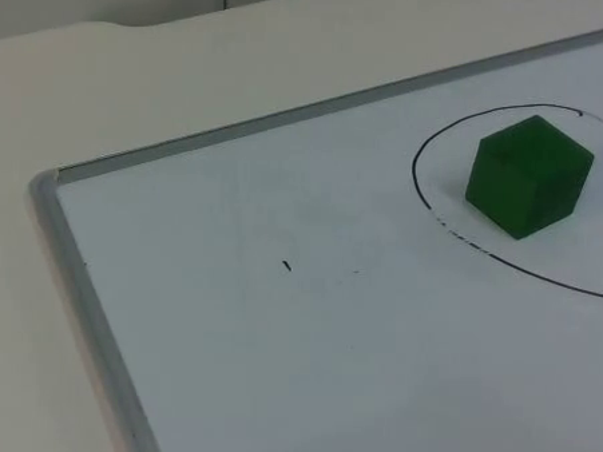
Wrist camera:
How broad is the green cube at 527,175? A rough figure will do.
8 centimeters
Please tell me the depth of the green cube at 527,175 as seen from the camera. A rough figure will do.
50 centimeters
